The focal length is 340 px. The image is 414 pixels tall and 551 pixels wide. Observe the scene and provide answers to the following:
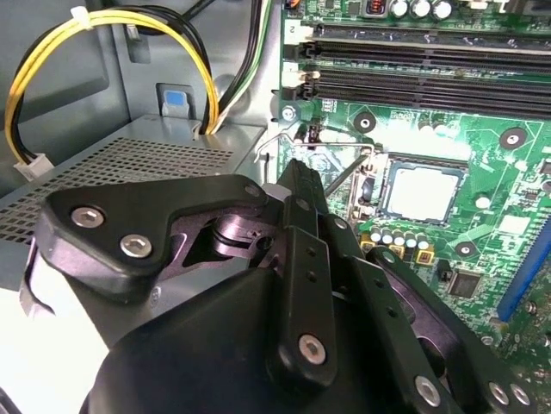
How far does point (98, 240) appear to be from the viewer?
0.220 feet

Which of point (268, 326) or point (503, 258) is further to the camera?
point (503, 258)

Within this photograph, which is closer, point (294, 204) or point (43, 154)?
point (294, 204)

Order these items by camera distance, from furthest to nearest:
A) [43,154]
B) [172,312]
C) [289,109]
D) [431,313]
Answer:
1. [289,109]
2. [43,154]
3. [431,313]
4. [172,312]

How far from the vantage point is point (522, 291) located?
0.684 ft

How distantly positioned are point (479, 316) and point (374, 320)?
0.21m

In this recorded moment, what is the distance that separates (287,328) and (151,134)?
0.554 ft

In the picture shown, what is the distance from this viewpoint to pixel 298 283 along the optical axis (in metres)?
0.08

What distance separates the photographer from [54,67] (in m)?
0.17

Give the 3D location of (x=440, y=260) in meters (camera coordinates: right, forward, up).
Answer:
(0.110, 0.225, -0.037)

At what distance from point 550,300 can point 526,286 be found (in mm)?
22

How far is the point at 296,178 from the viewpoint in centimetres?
14.5

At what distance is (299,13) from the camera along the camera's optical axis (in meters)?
0.17

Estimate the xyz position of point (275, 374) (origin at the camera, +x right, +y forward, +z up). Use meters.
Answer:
(0.000, 0.061, -0.030)

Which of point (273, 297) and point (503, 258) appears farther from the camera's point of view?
point (503, 258)

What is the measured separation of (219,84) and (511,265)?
0.707 ft

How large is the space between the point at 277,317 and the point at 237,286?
14 millimetres

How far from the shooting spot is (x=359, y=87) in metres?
0.18

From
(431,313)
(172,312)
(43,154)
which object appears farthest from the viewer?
(43,154)

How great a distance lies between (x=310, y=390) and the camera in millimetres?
59

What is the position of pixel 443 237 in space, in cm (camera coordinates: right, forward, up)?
(10.8, 21.6, -2.1)

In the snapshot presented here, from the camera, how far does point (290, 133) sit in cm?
20.3

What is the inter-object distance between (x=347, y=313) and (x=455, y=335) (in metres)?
0.03
